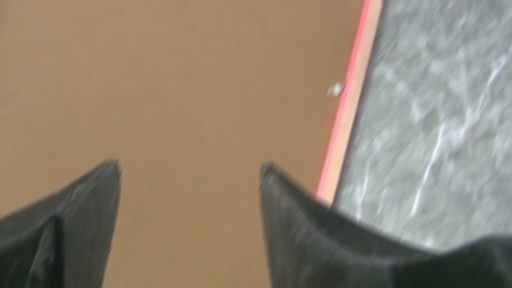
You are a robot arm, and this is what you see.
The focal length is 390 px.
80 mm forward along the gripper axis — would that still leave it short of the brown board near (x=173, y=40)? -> Yep.
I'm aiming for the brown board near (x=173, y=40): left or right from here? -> Left.
